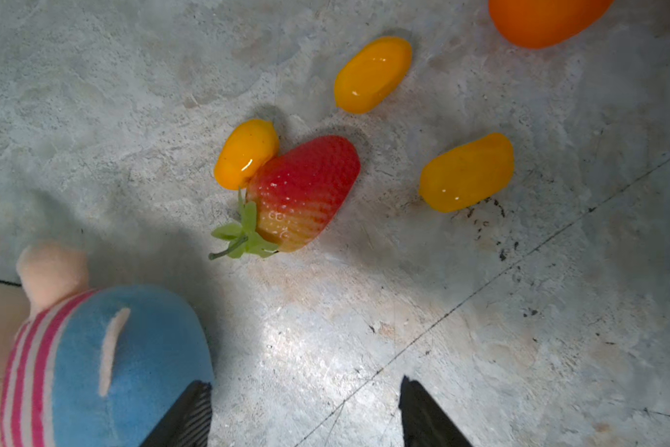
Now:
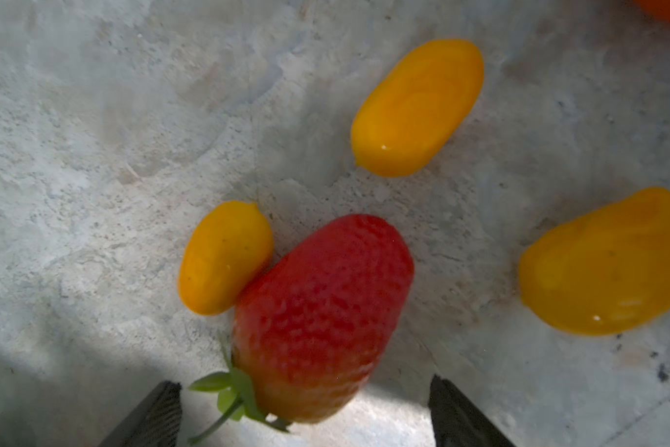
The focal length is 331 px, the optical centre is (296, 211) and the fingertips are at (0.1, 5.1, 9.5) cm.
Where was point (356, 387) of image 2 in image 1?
[316, 235]
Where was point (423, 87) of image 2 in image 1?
[373, 59]
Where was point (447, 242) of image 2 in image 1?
[385, 163]
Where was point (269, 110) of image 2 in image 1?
[288, 70]
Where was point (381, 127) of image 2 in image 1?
[349, 82]
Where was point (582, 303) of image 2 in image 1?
[451, 191]
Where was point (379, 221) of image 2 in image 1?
[344, 139]
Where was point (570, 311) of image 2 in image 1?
[444, 195]
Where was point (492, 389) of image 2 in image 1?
[402, 261]
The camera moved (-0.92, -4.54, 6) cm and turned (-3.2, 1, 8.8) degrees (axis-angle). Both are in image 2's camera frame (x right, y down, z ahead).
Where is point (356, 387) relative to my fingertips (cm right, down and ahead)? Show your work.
Same point in image 1: (316, 235)
Lens distortion: small
Without the rotation = (316, 235) rotated by (3.2, -1, -8.8) degrees = (312, 214)
Parallax in y = 214 - 387 = -173 px
Pixels from centre = 214 - 211 = 3 px
Depth = (focal length · move down - pixels from centre · move ahead) / parallax = (331 · (-4.54) - 3 · 6) / (-173) = (-1502.74 - 18) / (-173) = -1520.74 / (-173) = 8.8 cm
Right of the camera ≈ 1.6 cm
Down from the camera ≈ 4.4 cm
From the fingertips = (right, down, depth) - fingertips = (1.6, 4.4, 8.8) - (0.1, 5.1, 9.5) = (1.5, -0.7, -0.7) cm
Between the fingers? yes
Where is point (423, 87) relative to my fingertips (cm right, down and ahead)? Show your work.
Same point in image 1: (373, 59)
Lens distortion: small
Without the rotation = (373, 59) rotated by (3.2, -1, -8.8) degrees = (343, 27)
Parallax in x = 343 - 423 = -80 px
Pixels from centre = 343 - 296 = 47 px
Depth = (focal length · move right - pixels from centre · move ahead) / parallax = (331 · (-0.92) - 47 · 6) / (-80) = (-304.52 - 282) / (-80) = -586.52 / (-80) = 7.3 cm
Right of the camera = (x - centre x) · depth / focal length = (423 - 296) · 7.3 / 331 = 2.8 cm
Down from the camera = (y - centre y) · depth / focal length = (87 - 211) · 7.3 / 331 = -2.7 cm
From the fingertips = (right, down, depth) - fingertips = (2.8, -2.7, 7.3) - (0.1, 5.1, 9.5) = (2.7, -7.8, -2.2) cm
Between the fingers? no
